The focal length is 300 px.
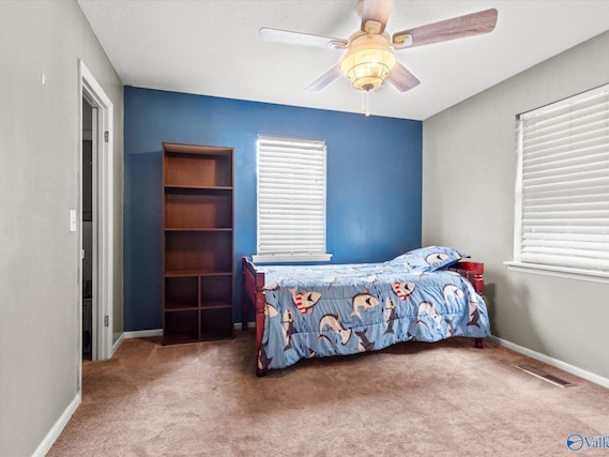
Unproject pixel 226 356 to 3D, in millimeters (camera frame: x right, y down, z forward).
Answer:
(-685, 1118, 2601)

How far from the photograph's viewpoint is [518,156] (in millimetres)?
2953

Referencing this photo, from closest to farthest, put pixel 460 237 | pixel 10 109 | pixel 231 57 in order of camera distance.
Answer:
1. pixel 10 109
2. pixel 231 57
3. pixel 460 237

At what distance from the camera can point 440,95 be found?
133 inches

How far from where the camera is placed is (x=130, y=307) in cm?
303

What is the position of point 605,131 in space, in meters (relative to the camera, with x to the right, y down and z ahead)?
(2.24, -0.73, 2.39)

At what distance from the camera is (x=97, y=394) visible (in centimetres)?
197

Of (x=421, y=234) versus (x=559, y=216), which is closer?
(x=559, y=216)

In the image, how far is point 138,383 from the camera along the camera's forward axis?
213 centimetres

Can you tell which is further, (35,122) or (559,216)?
(559,216)

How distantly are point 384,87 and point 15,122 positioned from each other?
2.93 m

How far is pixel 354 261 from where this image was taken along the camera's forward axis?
3873 millimetres

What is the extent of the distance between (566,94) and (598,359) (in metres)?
2.06

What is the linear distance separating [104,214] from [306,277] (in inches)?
71.3

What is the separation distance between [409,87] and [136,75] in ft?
8.11

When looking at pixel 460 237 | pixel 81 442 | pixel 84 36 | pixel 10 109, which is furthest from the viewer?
pixel 460 237

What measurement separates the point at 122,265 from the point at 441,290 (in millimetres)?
3103

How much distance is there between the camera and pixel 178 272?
3015mm

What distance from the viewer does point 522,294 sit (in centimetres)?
290

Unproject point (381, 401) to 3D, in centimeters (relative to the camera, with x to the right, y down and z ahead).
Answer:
(49, 112, 199)

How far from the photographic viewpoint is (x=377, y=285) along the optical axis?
2640mm

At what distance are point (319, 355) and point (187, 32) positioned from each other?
2658 mm
